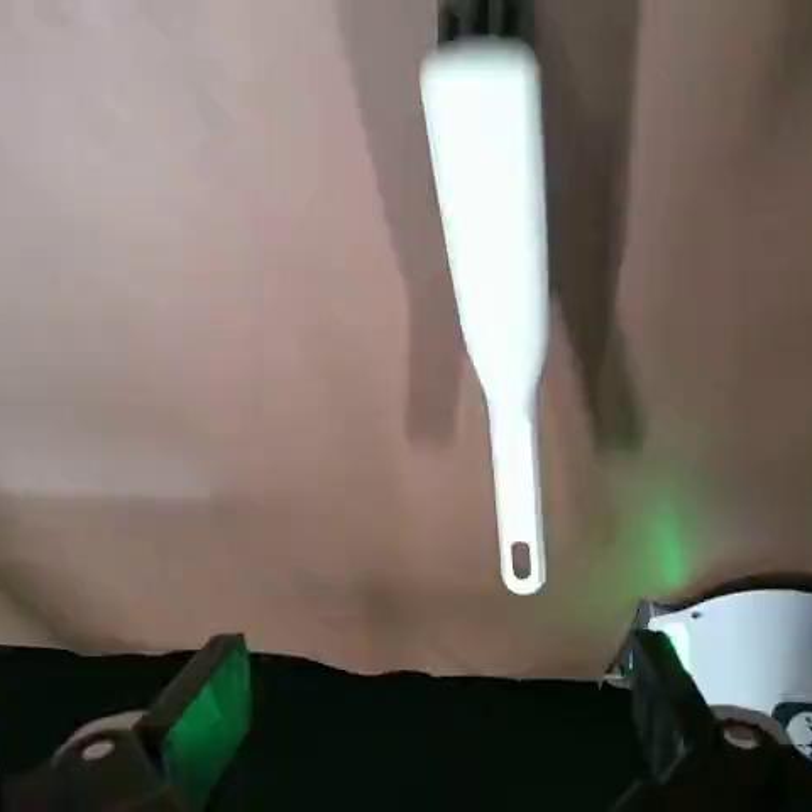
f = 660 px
end effector aim correction toward the white brush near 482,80 ... right: 8 millimetres, then up: 152 millimetres
gripper approach offset of the brush handle near 516,460 ... 167 millimetres
the white brush forward separation from the jaw tips along the tool axis ... 70 millimetres
